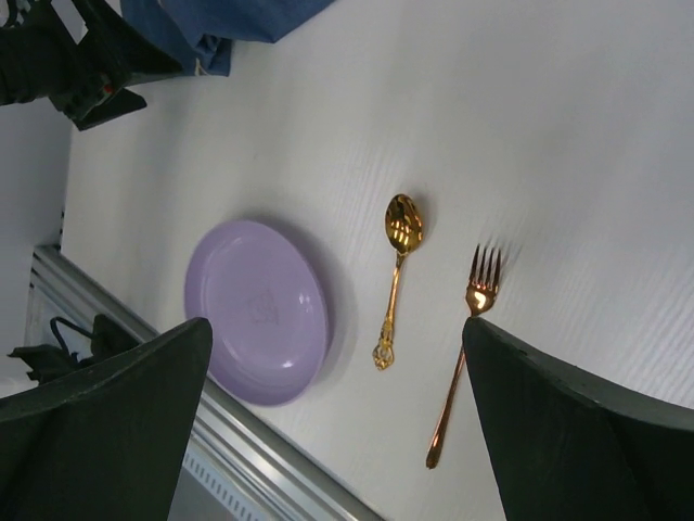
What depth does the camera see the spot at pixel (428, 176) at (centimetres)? 35 cm
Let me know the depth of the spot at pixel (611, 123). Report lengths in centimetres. 28 cm
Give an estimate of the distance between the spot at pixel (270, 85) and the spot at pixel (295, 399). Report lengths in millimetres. 315 mm
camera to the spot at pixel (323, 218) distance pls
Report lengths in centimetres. 41 cm
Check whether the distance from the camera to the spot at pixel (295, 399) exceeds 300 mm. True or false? True
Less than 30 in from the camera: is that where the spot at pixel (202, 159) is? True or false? True
